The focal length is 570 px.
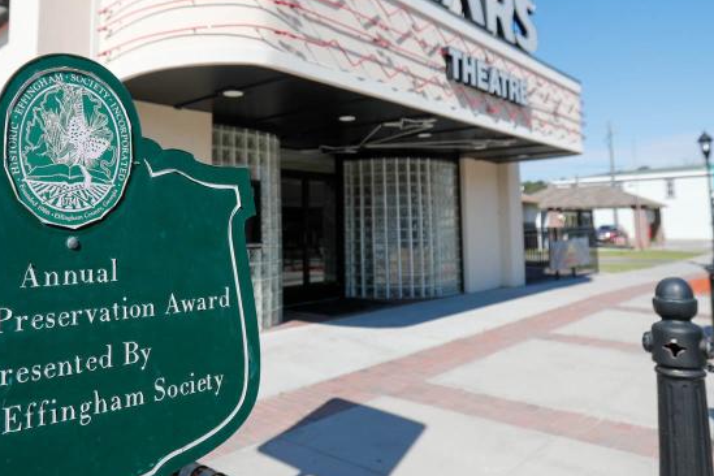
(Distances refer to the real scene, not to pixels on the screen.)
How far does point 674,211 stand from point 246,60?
6405cm

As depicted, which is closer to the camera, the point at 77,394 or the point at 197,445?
the point at 77,394

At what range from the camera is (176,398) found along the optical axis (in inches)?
78.9

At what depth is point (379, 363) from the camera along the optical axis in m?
7.74

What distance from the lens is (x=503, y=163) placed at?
17.3 metres

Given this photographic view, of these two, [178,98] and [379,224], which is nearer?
[178,98]

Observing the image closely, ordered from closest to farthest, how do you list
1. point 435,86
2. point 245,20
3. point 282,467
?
point 282,467 → point 245,20 → point 435,86

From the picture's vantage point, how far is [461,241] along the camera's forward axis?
15445mm

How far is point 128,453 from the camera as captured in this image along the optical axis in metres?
1.85

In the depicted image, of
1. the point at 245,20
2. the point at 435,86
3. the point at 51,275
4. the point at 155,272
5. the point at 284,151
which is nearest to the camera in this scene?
the point at 51,275

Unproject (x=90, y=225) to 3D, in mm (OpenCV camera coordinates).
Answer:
(-880, -37, 1762)

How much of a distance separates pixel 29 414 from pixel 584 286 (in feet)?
56.3

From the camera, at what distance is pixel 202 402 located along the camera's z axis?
6.88 ft

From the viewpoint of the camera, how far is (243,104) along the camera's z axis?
8.03 meters

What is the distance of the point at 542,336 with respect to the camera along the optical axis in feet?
32.2

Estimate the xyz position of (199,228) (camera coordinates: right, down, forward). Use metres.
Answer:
(-0.62, -0.04, 2.15)

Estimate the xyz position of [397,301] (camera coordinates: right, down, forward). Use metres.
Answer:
(0.83, 1.40, 13.69)

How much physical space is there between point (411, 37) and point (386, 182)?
5666mm

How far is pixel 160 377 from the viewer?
76.9 inches

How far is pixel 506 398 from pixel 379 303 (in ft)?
22.8

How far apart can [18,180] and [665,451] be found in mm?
2579

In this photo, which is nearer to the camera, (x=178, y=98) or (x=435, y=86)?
(x=178, y=98)

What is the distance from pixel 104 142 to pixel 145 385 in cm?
84
